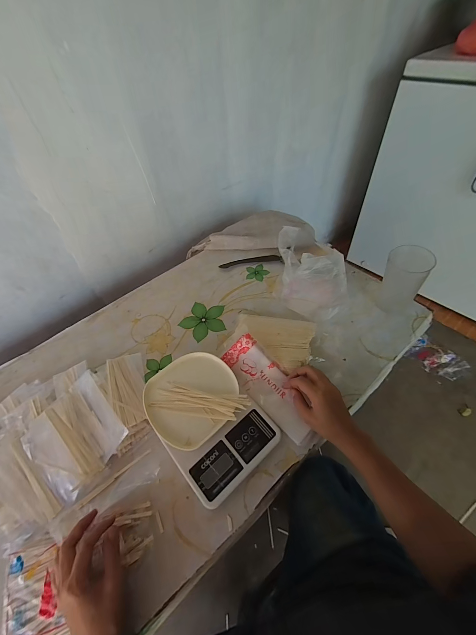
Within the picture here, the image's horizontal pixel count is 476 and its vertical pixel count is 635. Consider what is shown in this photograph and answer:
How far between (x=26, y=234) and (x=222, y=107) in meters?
0.616

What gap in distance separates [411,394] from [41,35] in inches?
59.19

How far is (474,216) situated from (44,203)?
1.329 meters

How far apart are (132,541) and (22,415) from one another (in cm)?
31.2

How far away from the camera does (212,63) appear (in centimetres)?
66.5

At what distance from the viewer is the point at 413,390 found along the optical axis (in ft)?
3.704

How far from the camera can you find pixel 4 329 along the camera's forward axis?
72.0cm

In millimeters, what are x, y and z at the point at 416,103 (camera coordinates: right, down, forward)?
(597, -716, 892)

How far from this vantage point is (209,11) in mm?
590

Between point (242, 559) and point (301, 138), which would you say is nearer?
point (242, 559)

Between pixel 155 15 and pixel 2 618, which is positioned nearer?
pixel 2 618

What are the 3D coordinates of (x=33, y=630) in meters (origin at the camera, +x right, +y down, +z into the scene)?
(-0.259, 0.396, 0.337)

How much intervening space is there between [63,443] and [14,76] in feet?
2.141

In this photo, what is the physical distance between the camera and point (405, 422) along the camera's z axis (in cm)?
107.8

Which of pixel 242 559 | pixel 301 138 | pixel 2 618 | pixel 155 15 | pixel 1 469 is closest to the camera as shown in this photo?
pixel 2 618

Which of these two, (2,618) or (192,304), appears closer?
(2,618)

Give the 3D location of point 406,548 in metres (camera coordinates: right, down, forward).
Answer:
(0.229, 0.313, 0.362)

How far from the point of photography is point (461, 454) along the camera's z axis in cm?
99.1

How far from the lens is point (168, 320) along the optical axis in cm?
62.8

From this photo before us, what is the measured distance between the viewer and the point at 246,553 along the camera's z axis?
2.858 feet

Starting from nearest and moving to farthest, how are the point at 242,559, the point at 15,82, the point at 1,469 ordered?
the point at 1,469 → the point at 15,82 → the point at 242,559

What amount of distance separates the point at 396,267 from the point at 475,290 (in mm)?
873

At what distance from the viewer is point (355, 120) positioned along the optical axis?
104.1 cm
